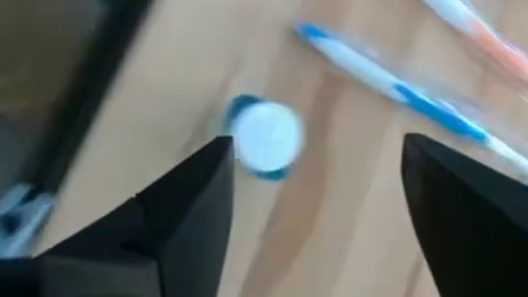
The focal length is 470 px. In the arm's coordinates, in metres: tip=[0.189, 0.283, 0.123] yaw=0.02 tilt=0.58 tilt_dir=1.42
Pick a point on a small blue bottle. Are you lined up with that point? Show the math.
Small blue bottle: pixel (263, 137)
Spot straight below the gripper: (300, 166)
Gap right in the image: about -0.013 m
Gap up in the image: about 0.008 m
Image right, in the arm's axes = (cos(yaw), sin(yaw)) = (cos(0.02), sin(0.02)) = (1.000, 0.020)
Image up, in the arm's axes = (-sin(yaw), cos(yaw)) = (-0.020, 1.000)
Move = gap right * image right + gap up * image up = -0.013 * (1.000, 0.020) + 0.008 * (-0.020, 1.000) = (-0.013, 0.008) m
New position = tip + move = (0.189, 0.283) + (-0.013, 0.008) = (0.176, 0.291) m
Distance to move = sqrt((-0.013)^2 + 0.008^2) = 0.015 m
Lined up (within 0.02 m)? 0.015 < 0.02, so yes
